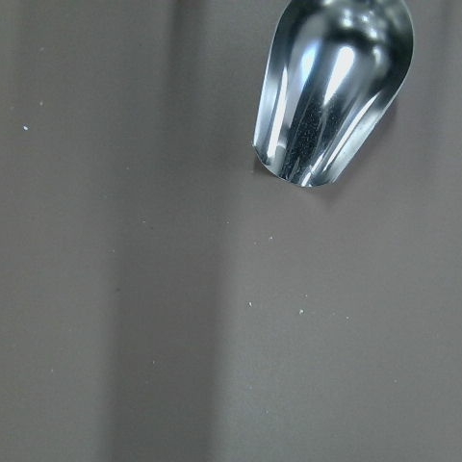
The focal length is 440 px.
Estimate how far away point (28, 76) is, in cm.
34.8
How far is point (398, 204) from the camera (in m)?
0.346
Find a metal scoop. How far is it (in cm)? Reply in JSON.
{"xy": [341, 53], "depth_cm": 31.8}
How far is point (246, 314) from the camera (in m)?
0.353
